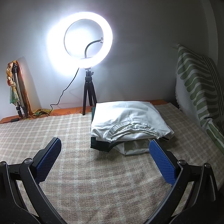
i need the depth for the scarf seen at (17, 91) It's 389 millimeters away.
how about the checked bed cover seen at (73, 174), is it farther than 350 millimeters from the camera no
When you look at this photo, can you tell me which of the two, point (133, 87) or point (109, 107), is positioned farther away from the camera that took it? Point (133, 87) is farther.
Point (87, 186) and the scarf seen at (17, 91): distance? approx 558 millimeters
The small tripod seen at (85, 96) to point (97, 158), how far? Straight line: 289 millimeters.
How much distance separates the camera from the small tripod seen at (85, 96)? The camera is 480 millimeters from the small tripod seen at (85, 96).
